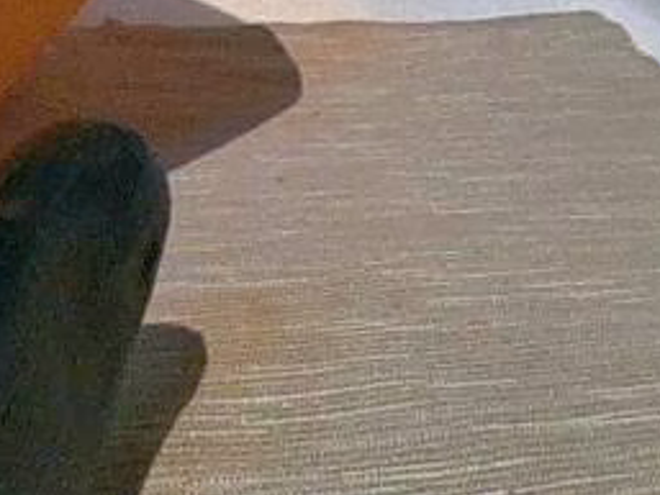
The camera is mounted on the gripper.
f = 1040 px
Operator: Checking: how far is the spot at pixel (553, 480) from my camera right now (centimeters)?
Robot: Roughly 11.6 cm.
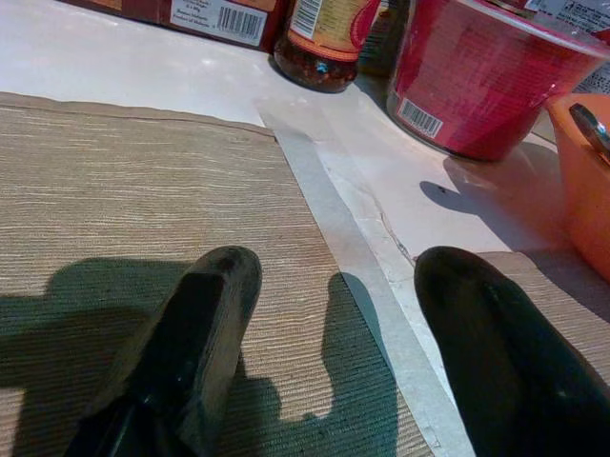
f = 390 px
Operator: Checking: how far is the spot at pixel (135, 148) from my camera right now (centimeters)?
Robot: Roughly 16.2 cm.
